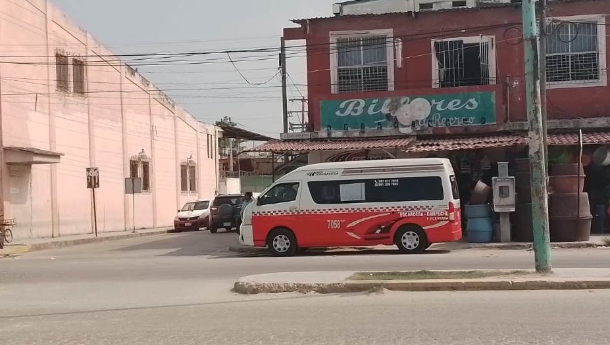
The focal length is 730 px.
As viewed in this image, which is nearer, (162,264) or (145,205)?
(162,264)

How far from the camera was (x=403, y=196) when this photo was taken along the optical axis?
18034 mm

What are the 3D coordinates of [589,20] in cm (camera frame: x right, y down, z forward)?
(874, -469, 2213)

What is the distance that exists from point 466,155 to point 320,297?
13.4 m

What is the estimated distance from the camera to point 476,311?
29.7 feet

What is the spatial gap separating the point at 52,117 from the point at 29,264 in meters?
13.8

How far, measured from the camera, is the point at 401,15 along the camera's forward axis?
23156mm

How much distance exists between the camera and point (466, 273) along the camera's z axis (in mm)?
11867

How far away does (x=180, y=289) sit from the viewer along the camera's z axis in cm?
1231

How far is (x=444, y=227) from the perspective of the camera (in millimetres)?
17755

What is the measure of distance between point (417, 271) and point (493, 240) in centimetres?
849

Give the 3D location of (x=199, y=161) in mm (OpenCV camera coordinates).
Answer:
(-7050, -750, 48927)

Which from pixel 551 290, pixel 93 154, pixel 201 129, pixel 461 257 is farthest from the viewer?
pixel 201 129

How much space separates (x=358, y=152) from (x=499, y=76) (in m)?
5.02

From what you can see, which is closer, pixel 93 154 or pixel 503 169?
pixel 503 169

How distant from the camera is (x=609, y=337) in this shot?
290 inches

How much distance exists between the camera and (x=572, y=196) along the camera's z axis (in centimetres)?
1914

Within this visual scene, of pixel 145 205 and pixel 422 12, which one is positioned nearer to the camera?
pixel 422 12

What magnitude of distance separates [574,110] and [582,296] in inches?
533

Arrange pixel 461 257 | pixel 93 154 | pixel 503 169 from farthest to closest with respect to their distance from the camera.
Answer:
pixel 93 154
pixel 503 169
pixel 461 257

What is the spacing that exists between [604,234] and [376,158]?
7357mm

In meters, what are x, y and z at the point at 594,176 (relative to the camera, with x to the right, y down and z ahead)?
(9.01, 0.12, 22.39)

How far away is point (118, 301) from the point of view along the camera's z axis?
11099 millimetres
